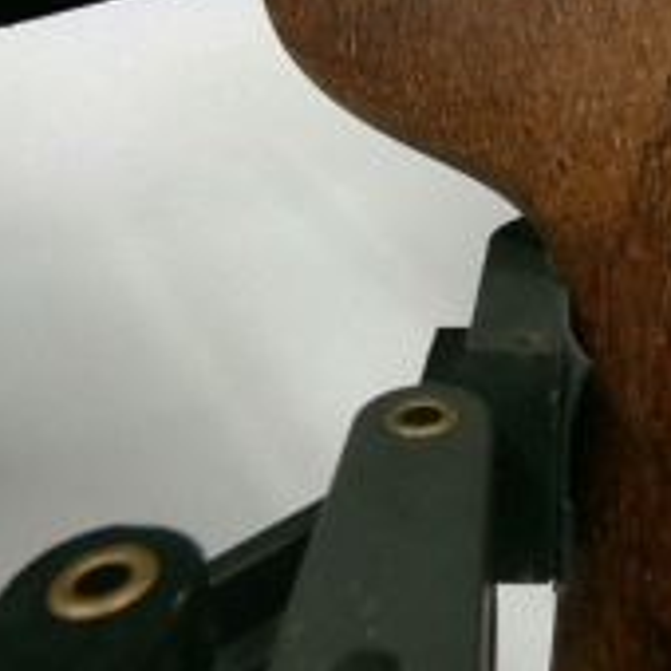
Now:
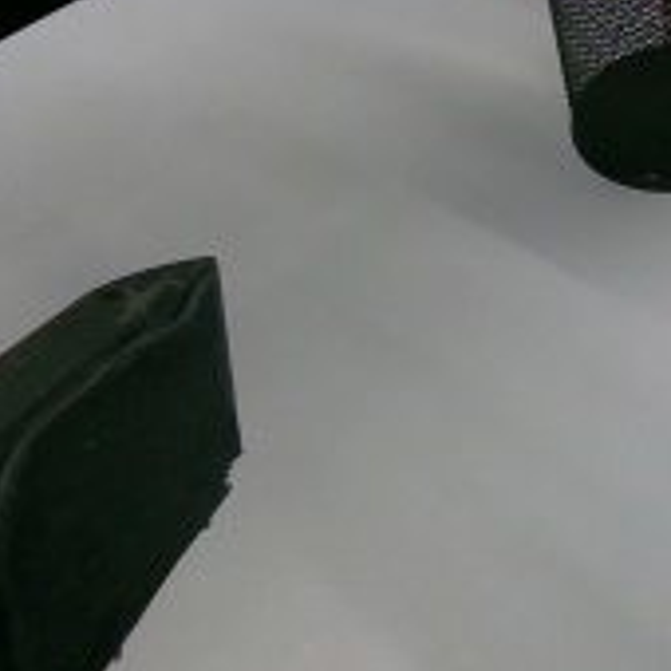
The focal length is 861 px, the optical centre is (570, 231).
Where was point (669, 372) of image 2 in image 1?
out of view
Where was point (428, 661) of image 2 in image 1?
out of view
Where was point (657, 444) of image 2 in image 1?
out of view
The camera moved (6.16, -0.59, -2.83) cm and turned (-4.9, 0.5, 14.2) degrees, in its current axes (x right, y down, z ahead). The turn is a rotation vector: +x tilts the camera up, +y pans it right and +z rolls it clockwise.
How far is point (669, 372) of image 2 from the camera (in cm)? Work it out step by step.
In image 1: out of view, so can't triangulate
Depth by eye ≈ 24.7 cm
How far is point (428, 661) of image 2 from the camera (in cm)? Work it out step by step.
In image 1: out of view, so can't triangulate
Depth by eye ≈ 20.1 cm
